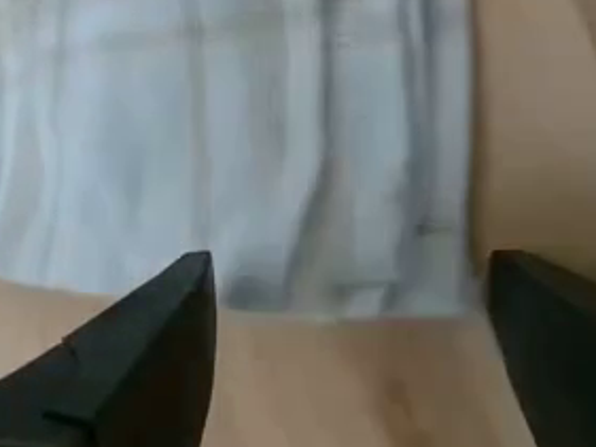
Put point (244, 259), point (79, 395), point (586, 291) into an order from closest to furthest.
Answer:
point (79, 395) < point (586, 291) < point (244, 259)

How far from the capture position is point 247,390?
0.145 meters

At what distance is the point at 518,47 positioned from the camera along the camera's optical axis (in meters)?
0.102

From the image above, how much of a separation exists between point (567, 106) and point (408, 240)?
0.033m

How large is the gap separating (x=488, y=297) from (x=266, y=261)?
41 millimetres

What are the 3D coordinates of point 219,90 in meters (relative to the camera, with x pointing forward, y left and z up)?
(0.130, 0.015, 0.026)

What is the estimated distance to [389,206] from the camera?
0.378ft

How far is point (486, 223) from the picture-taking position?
11.0 cm

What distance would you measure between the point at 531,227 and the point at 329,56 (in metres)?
0.043

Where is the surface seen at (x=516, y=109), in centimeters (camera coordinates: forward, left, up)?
(10.4, -3.3, 1.8)

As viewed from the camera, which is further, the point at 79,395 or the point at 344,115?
the point at 344,115

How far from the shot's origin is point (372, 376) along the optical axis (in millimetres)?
127

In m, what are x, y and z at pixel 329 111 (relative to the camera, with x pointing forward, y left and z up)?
(0.118, -0.005, 0.020)

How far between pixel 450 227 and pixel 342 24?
3.8cm

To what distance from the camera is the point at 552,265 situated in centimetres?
9.9

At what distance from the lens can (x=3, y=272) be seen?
0.184m

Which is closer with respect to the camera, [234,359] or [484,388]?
[484,388]

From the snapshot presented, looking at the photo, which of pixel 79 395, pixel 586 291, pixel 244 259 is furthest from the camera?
pixel 244 259

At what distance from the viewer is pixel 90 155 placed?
15.3 centimetres

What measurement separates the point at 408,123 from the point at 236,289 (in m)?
0.047

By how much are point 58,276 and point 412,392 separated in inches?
3.66

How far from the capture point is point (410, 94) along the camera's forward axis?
0.361 ft
